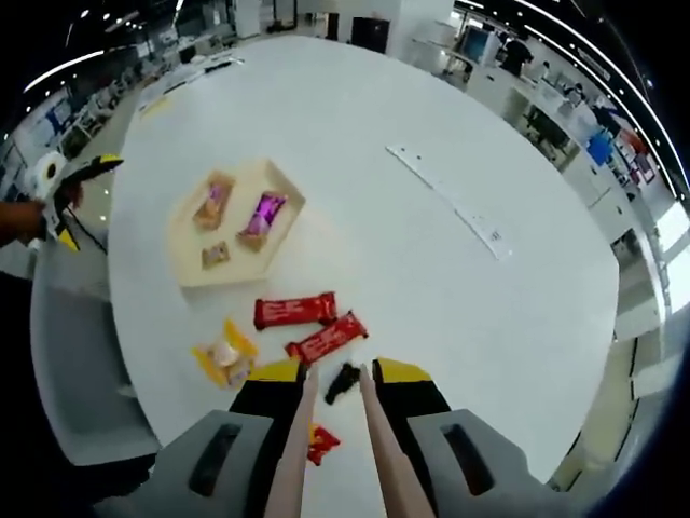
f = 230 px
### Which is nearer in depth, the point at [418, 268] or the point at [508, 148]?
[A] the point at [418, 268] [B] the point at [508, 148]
[A] the point at [418, 268]

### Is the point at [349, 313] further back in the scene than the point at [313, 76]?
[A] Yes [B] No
[B] No

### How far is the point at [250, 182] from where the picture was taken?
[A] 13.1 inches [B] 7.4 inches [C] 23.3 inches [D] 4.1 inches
[A] 13.1 inches

